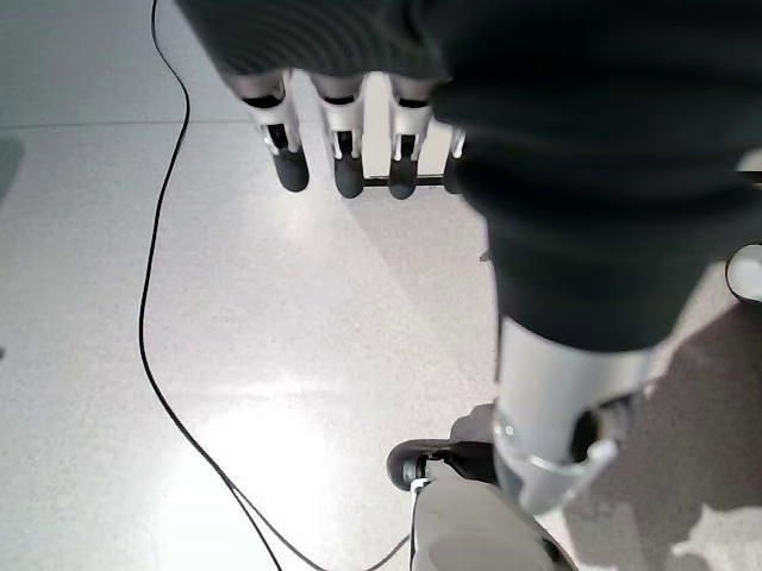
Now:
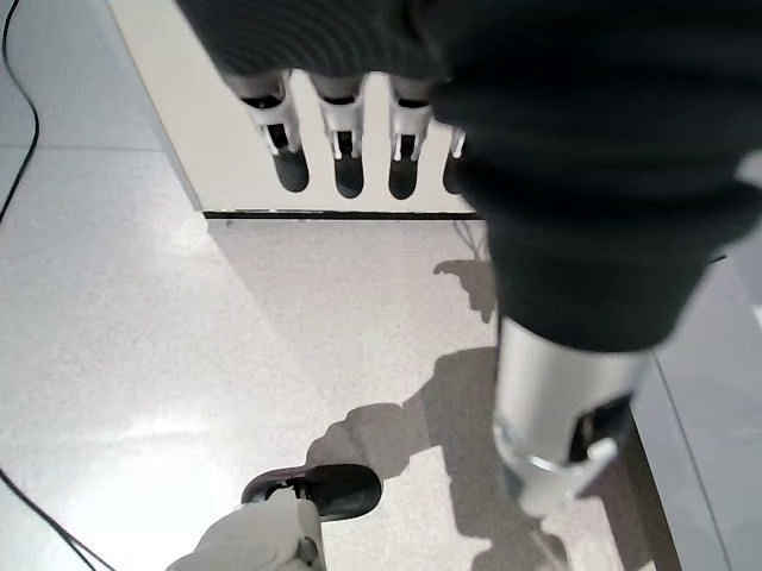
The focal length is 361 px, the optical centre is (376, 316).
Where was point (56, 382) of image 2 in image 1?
[218, 338]
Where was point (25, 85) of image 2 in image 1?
[175, 63]
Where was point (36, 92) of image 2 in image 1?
[185, 70]
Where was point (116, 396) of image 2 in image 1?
[268, 354]
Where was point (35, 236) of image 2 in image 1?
[192, 205]
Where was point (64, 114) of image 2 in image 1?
[210, 90]
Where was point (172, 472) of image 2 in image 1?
[320, 429]
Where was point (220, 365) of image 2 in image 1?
[360, 331]
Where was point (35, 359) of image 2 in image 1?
[199, 316]
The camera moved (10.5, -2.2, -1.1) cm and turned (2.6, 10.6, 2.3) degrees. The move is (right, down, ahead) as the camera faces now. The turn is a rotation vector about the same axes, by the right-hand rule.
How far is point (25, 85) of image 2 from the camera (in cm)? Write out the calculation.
Same point in image 1: (175, 63)
Lens distortion: small
Corrected for the turn = (175, 63) rotated by (-2.6, -10.6, -2.3) degrees = (74, 65)
Parallax in x = 74 − 25 = 49 px
Pixels from centre = 74 − 376 = -302 px
Depth = (focal length × move right − pixels from centre × move ahead) ÷ parallax = (361 × 10.5 − (-302) × (-1.1)) ÷ 49 = (3790.5 − 332.2) ÷ 49 = 3458.3 ÷ 49 = 70.6 cm
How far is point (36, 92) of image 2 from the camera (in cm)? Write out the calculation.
Same point in image 1: (185, 70)
Lens distortion: small
Corrected for the turn = (185, 70) rotated by (-2.6, -10.6, -2.3) degrees = (86, 74)
Parallax in x = 86 − 36 = 50 px
Pixels from centre = 86 − 376 = -290 px
Depth = (focal length × move right − pixels from centre × move ahead) ÷ parallax = (361 × 10.5 − (-290) × (-1.1)) ÷ 50 = (3790.5 − 319) ÷ 50 = 3471.5 ÷ 50 = 69.4 cm
